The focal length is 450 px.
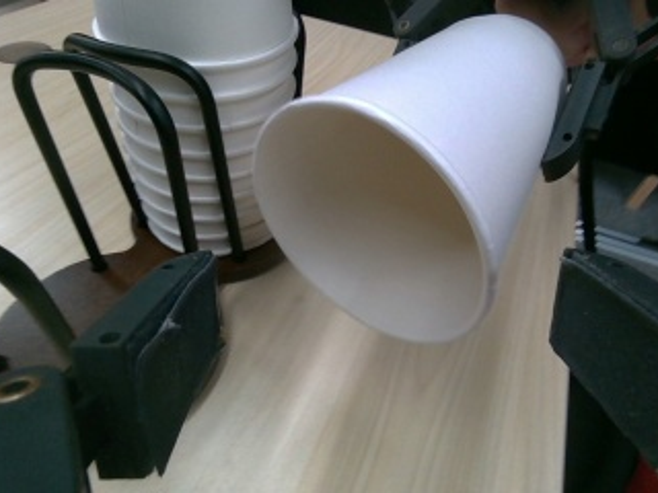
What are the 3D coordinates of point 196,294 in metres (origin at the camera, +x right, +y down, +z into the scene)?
(-0.025, 0.009, 0.086)

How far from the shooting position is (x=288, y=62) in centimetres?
20.6

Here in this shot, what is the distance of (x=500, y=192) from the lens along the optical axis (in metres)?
0.114

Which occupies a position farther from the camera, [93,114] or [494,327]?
[494,327]

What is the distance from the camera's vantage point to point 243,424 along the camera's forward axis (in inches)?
8.09

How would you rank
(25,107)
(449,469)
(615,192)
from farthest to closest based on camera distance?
1. (615,192)
2. (449,469)
3. (25,107)

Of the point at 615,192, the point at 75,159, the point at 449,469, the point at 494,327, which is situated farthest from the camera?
the point at 615,192

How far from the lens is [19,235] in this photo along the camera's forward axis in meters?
0.274

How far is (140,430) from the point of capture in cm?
6.7

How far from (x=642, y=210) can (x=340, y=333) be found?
159.5 centimetres

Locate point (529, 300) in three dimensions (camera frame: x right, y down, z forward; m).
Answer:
(0.124, 0.034, 0.271)

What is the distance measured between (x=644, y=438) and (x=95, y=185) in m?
0.330

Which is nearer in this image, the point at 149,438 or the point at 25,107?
the point at 149,438

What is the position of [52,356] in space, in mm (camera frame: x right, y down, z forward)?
(-128, 51, 209)

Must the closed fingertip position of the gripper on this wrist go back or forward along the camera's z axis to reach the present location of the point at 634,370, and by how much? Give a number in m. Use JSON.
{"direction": "back", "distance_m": 0.048}

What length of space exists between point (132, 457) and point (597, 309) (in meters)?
0.079

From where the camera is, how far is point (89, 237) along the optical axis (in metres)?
0.230

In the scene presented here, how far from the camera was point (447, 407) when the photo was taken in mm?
219

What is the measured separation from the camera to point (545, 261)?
296mm

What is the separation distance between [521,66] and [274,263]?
0.573 feet

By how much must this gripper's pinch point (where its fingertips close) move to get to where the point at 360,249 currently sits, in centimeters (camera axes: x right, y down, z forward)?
(-0.1, -0.6, 5.3)

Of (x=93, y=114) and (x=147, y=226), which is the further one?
(x=147, y=226)

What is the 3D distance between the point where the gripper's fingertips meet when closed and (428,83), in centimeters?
5.2

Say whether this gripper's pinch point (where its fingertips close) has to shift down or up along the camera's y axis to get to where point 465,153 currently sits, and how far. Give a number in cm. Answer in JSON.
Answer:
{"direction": "up", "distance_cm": 3.0}

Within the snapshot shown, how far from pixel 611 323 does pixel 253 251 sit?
0.213 metres

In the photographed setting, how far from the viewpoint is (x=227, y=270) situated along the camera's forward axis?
0.254 m

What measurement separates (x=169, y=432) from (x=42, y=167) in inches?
12.27
